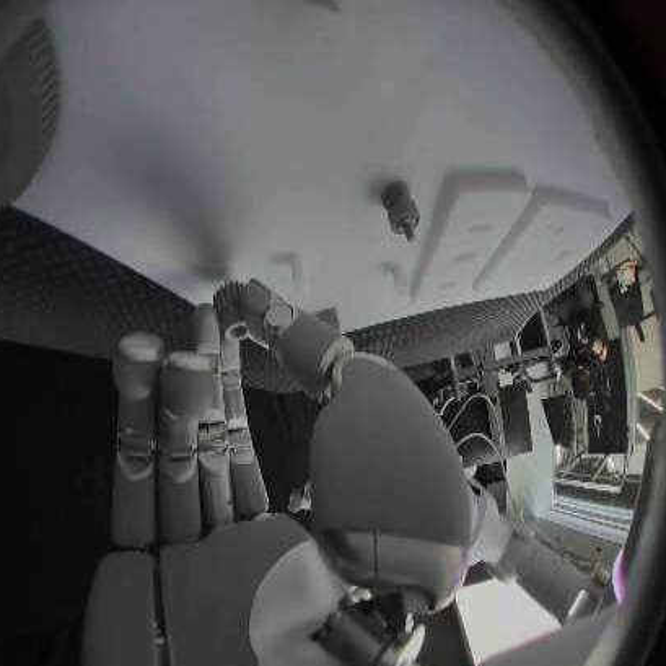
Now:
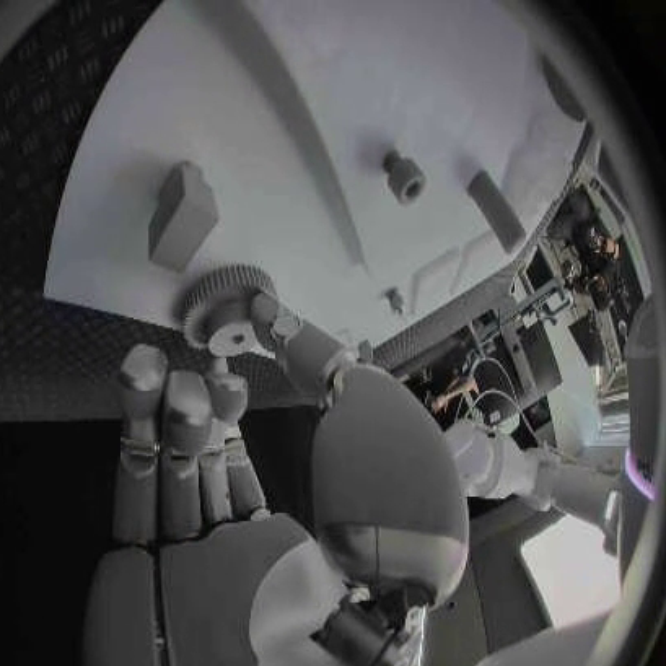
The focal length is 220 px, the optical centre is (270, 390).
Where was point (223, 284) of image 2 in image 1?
moved
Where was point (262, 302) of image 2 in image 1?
moved
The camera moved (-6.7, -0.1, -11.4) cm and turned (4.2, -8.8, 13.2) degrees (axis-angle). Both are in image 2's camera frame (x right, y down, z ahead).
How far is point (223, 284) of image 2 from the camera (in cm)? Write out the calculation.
In image 1: it moved, so can't triangulate
Depth by eye ≈ 10.4 cm
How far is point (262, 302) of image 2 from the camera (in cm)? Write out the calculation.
In image 1: it moved, so can't triangulate
Depth by eye ≈ 10.3 cm
